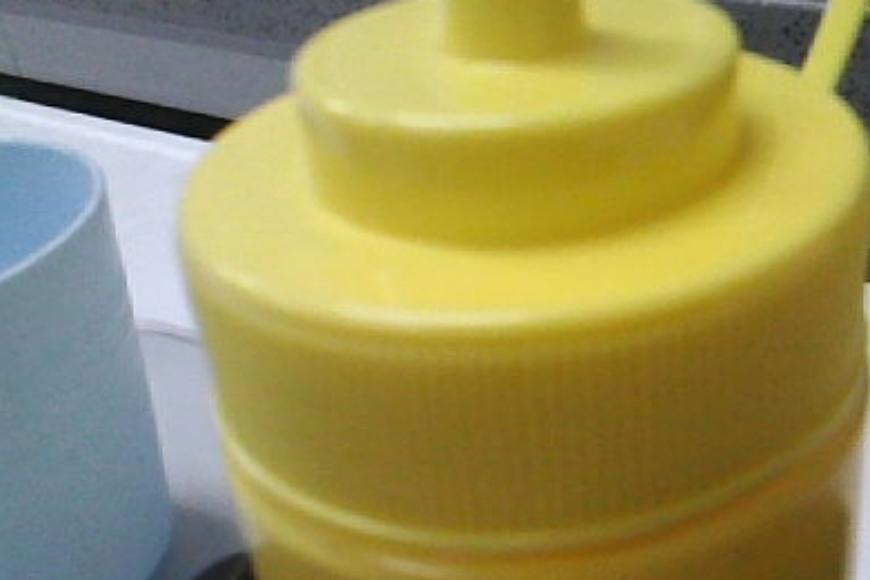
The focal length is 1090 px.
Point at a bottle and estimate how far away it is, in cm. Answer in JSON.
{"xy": [526, 274], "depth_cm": 7.9}
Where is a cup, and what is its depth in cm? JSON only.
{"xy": [27, 492], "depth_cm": 19.1}
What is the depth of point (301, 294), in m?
0.079
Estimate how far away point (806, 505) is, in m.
0.100
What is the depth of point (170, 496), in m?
0.235
